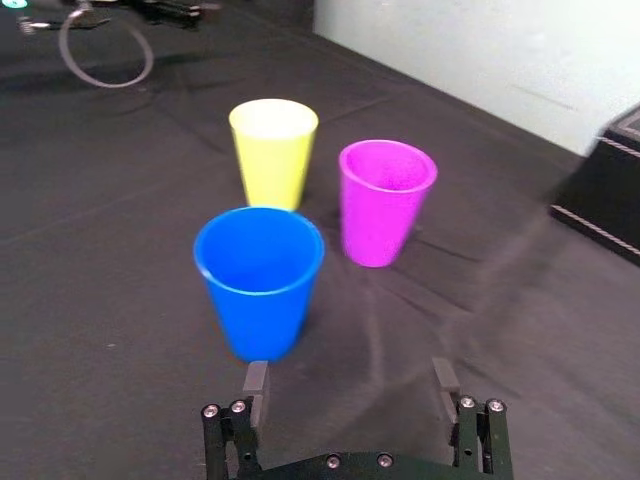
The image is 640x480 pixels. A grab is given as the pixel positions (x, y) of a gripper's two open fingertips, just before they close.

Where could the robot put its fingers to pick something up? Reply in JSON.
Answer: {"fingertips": [[183, 283], [336, 278]]}

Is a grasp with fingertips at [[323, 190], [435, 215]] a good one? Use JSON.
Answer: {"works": true}

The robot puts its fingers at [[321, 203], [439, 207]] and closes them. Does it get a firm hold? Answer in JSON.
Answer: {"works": true}

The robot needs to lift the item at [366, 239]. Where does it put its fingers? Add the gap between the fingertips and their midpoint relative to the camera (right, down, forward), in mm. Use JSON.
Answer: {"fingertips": [[322, 184], [437, 211]], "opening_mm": 86, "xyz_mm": [41, -36, 290]}

